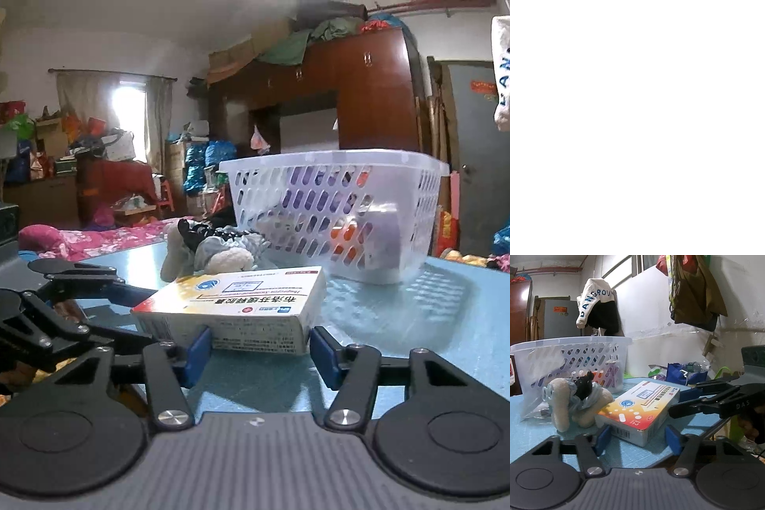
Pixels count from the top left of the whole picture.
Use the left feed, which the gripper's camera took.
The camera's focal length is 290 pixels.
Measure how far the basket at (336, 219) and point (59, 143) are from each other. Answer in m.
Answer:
About 3.275 m.
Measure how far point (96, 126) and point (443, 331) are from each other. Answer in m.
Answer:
About 3.617 m.
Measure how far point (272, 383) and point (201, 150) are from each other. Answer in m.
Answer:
About 3.673 m.
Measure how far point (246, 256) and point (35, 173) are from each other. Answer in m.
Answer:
About 3.184 m.
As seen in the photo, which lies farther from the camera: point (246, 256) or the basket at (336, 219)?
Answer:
That's the basket at (336, 219).
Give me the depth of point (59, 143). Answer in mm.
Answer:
Around 2456 mm.
